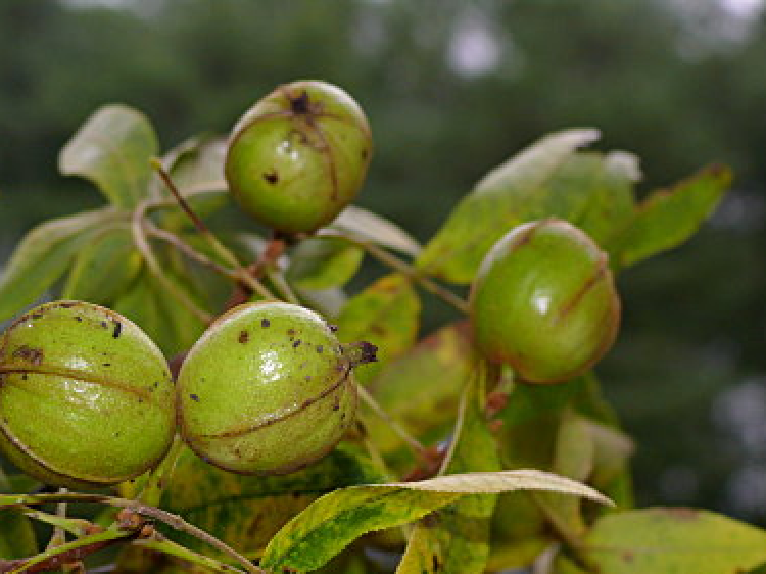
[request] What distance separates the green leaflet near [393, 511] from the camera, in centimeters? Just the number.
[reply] 27.6
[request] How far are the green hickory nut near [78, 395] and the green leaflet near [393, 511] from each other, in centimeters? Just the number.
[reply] 6.3
